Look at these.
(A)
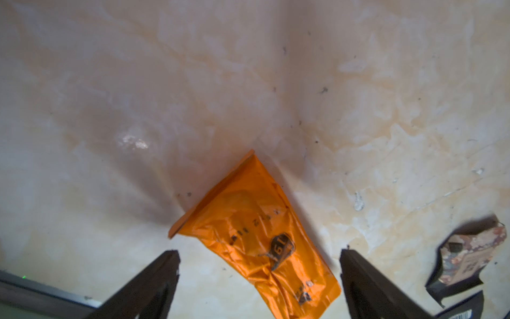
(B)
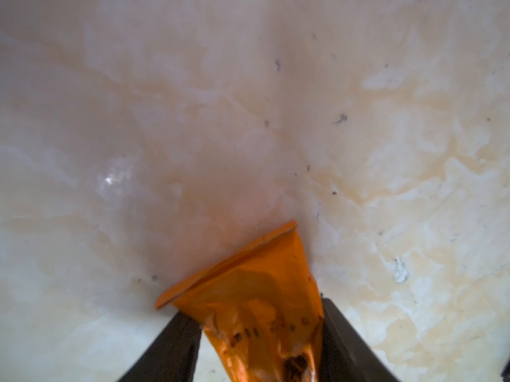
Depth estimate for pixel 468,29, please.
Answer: 8.1 cm
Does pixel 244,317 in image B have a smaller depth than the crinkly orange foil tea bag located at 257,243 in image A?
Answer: yep
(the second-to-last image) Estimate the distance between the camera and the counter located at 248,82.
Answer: 9.6 cm
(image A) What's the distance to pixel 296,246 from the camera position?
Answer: 11.8 cm
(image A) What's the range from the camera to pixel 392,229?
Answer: 15.4 cm
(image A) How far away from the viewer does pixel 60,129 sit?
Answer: 8.7 cm
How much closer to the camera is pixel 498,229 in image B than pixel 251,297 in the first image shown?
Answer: 3.0 cm
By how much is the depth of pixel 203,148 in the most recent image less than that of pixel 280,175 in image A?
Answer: 3.9 cm
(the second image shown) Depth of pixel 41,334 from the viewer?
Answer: 9.0 cm
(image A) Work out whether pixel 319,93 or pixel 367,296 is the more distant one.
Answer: pixel 319,93
